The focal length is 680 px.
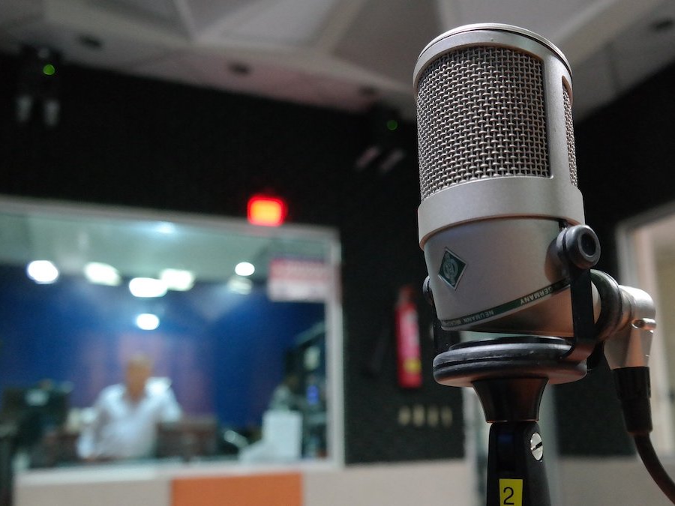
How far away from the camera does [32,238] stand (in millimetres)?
4036

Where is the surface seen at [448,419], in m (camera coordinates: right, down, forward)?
(0.68, 1.02, 4.16)

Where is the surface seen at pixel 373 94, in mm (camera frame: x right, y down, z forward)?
(214, -928, 4006)

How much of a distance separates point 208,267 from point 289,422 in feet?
4.75

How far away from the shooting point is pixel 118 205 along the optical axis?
3.74 meters

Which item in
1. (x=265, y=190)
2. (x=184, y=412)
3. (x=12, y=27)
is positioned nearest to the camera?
(x=12, y=27)

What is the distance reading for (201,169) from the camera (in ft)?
12.9

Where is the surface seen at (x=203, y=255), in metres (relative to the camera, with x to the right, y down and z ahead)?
(-0.91, 0.02, 4.69)

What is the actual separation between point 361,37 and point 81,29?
1.35 meters

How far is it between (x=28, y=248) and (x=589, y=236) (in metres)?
4.27

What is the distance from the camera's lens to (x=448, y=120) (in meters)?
0.59

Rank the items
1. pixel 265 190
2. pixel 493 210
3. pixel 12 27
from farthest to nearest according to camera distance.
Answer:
1. pixel 265 190
2. pixel 12 27
3. pixel 493 210

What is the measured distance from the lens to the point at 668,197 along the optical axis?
3668 mm

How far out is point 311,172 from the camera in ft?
13.8

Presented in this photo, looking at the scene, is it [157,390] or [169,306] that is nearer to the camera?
[157,390]

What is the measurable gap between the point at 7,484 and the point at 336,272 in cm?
279

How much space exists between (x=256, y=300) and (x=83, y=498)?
7.51 feet

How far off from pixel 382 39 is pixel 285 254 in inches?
56.9

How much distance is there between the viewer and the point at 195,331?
6.26 metres

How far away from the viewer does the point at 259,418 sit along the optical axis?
16.1ft

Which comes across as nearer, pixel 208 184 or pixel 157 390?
pixel 208 184

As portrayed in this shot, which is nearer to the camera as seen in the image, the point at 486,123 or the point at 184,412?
the point at 486,123

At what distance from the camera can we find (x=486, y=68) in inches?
22.5
